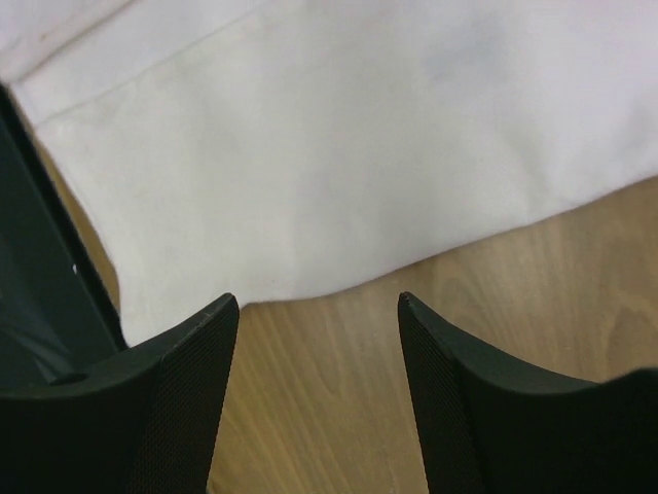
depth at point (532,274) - 0.18 meters
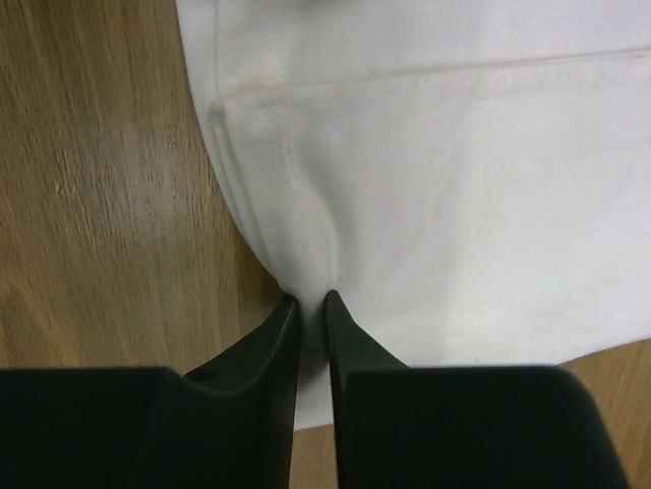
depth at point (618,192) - 0.15 meters
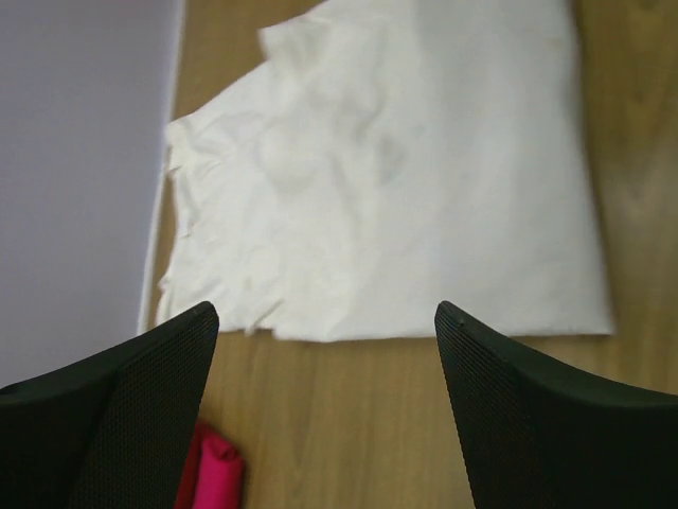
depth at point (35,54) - 0.46 meters
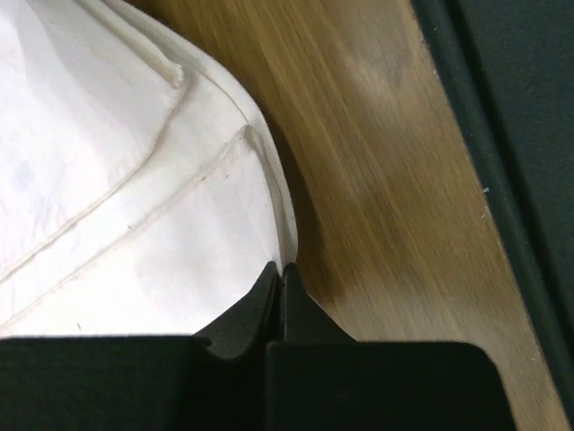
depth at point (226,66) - 0.18 meters
